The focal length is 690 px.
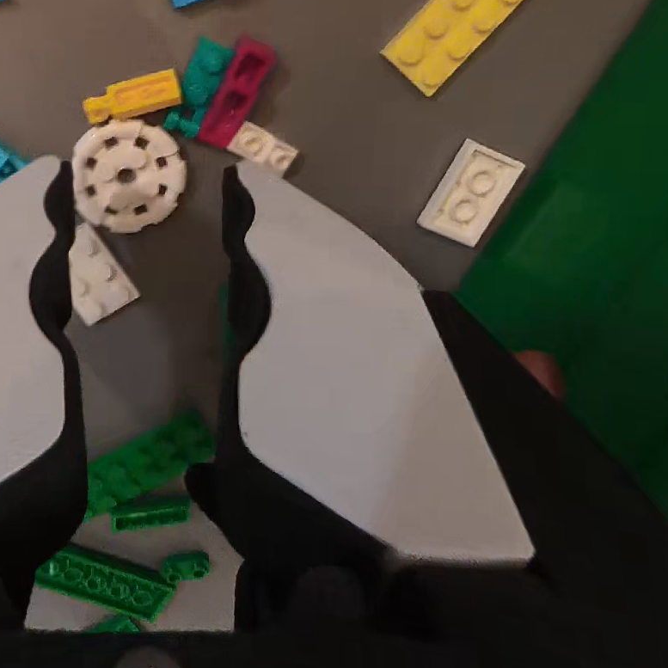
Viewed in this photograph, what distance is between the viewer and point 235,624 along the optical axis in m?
0.241

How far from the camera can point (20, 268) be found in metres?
0.089

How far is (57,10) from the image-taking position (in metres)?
0.131

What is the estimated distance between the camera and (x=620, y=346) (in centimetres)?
15.1

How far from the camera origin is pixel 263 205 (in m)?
0.109

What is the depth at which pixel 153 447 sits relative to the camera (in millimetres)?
198
